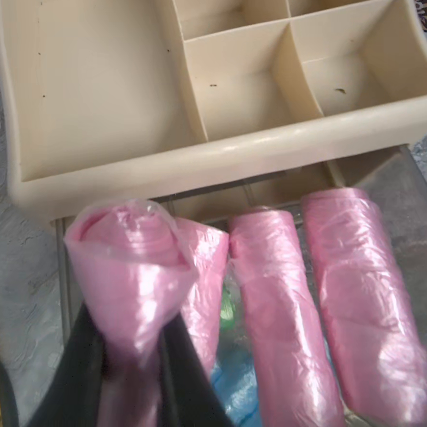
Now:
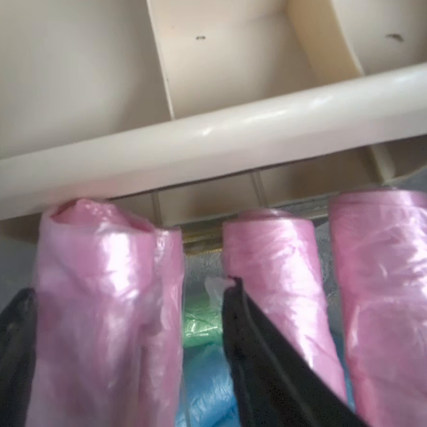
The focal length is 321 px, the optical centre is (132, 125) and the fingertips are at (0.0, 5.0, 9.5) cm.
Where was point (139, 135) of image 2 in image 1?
[183, 151]
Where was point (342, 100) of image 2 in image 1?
[310, 131]
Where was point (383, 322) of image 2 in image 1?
[342, 278]
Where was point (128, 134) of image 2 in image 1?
[176, 151]
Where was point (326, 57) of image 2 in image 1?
[299, 103]
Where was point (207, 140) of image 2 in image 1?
[228, 153]
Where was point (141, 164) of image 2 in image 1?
[184, 171]
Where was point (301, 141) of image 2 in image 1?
[287, 157]
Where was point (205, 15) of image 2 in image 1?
[216, 70]
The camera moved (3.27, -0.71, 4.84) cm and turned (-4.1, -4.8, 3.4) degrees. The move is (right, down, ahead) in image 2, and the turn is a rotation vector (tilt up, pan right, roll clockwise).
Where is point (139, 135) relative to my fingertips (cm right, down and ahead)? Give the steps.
Match in image 1: (183, 151)
Lens distortion: small
With the camera's turn undone = (183, 151) rotated by (4.1, 4.8, -3.4) degrees = (212, 124)
Disparity in x = 212 − 139 = 73 px
Pixels from centre = 212 − 132 = 80 px
Depth = (focal length × move right − pixels from centre × move ahead) ÷ disparity = (321 × 3.27 − 80 × 4.84) ÷ 73 = (1049.67 − 387.2) ÷ 73 = 662.47 ÷ 73 = 9.1 cm
Right of the camera = (x − centre x) × depth ÷ focal length = (139 − 132) × 9.1 ÷ 321 = 0.2 cm
Down from the camera = (y − centre y) × depth ÷ focal length = (135 − 125) × 9.1 ÷ 321 = 0.3 cm
From the fingertips = (right, down, depth) − fingertips = (0.2, 0.3, 9.1) − (0.0, 5.0, 9.5) = (0.2, -4.7, -0.4) cm
Is that point where the fingertips would close? no
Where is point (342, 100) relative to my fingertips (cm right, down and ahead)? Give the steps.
Match in image 1: (310, 131)
Lens distortion: small
With the camera's turn undone = (310, 131) rotated by (4.1, 4.8, -3.4) degrees = (347, 96)
Disparity in x = 347 − 342 = 5 px, too small to triangulate
Depth ≈ 8.3 cm
Right of the camera = (x − centre x) × depth ÷ focal length = (342 − 132) × 8.3 ÷ 321 = 5.4 cm
Down from the camera = (y − centre y) × depth ÷ focal length = (100 − 125) × 8.3 ÷ 321 = -0.6 cm
From the fingertips = (right, down, depth) − fingertips = (5.4, -0.6, 8.3) − (0.0, 5.0, 9.5) = (5.4, -5.6, -1.2) cm
Is that point where the fingertips would close? no
